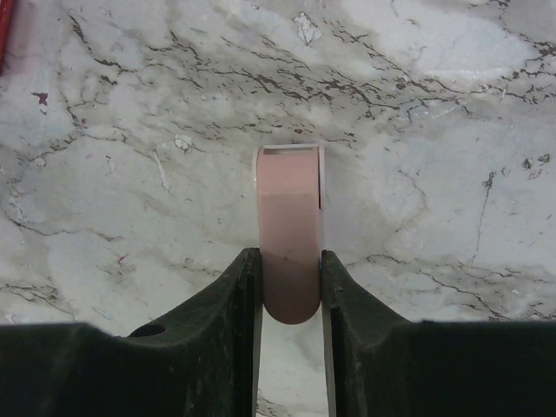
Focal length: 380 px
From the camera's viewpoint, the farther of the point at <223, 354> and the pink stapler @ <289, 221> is the pink stapler @ <289, 221>.
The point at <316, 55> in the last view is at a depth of 5.8 inches.
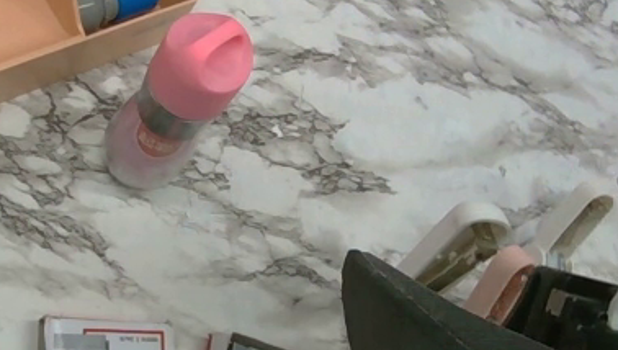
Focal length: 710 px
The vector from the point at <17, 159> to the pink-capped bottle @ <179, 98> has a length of 4.8 inches.
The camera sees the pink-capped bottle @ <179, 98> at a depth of 12.4 inches.
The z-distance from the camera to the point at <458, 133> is 21.7 inches.
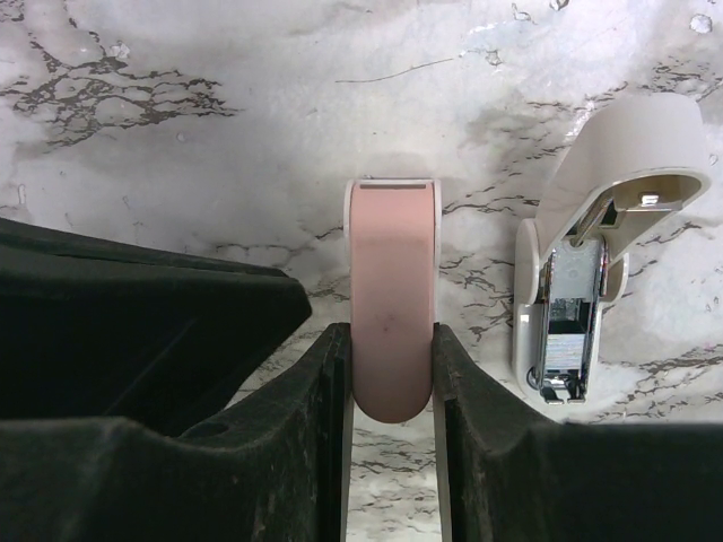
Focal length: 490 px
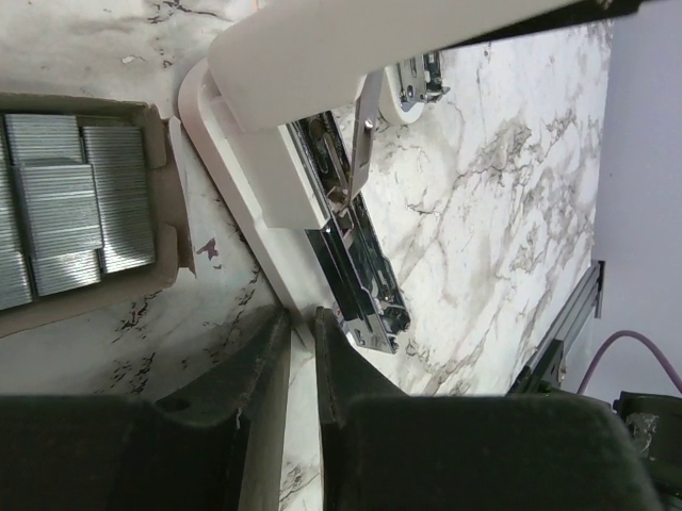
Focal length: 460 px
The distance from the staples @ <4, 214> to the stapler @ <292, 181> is 2.4 inches.
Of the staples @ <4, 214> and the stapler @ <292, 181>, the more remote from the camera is the stapler.
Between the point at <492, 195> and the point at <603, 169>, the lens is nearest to the point at <492, 195>.
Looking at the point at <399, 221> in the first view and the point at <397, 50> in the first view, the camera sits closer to the point at <397, 50> in the first view.
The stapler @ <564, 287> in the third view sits 5.4 inches from the camera.
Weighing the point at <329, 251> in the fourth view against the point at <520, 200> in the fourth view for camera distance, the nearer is the point at <329, 251> in the fourth view.
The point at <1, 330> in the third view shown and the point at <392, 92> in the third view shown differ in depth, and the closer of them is the point at <1, 330> in the third view shown.
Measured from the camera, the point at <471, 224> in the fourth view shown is 10.8 inches away.
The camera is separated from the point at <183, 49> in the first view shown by 6.0 inches.
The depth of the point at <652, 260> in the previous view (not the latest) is 6.0 inches.
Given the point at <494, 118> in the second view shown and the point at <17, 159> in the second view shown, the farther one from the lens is the point at <494, 118> in the second view shown.
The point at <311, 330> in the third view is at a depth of 6.8 inches.
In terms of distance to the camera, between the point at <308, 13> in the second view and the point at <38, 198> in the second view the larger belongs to the point at <308, 13> in the second view.
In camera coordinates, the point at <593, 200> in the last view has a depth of 23.0 inches.
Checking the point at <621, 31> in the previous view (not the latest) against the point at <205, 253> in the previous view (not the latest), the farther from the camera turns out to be the point at <205, 253> in the previous view (not the latest).
